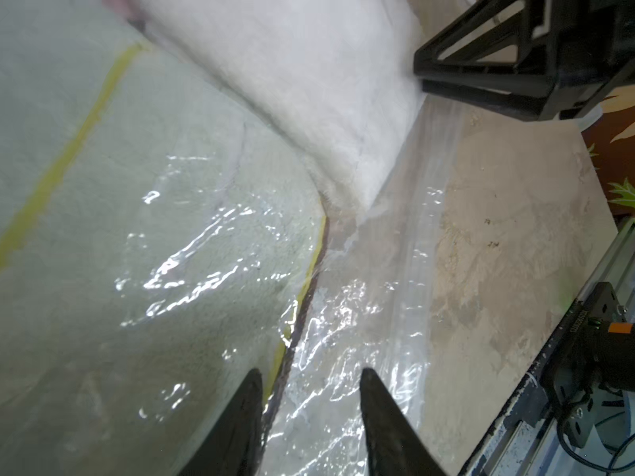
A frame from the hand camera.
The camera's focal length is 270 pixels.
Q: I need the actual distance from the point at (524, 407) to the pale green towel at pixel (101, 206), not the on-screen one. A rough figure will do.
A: approx. 34 centimeters
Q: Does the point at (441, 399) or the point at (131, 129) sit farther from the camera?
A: the point at (441, 399)
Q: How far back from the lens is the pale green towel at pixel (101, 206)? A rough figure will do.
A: approx. 9 centimeters
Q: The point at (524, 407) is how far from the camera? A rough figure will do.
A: approx. 24 centimeters
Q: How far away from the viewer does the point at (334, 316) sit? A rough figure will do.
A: approx. 17 centimeters
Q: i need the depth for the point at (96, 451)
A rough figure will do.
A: approx. 9 centimeters
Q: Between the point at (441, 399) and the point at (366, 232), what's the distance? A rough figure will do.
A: approx. 13 centimeters
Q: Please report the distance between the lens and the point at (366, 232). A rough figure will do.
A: approx. 19 centimeters
